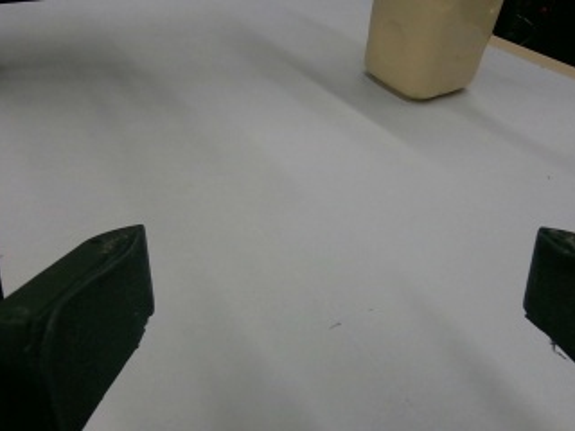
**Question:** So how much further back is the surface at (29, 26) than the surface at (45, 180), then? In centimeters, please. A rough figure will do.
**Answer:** about 19 cm

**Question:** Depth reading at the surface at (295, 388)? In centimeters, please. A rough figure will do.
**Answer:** about 15 cm

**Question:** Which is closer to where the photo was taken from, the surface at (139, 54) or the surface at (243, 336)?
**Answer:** the surface at (243, 336)

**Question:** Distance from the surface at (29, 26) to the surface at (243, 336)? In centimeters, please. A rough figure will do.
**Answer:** about 46 cm

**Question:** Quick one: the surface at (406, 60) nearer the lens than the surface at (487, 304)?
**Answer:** no

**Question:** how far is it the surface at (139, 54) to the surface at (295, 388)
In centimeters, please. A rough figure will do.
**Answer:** about 36 cm

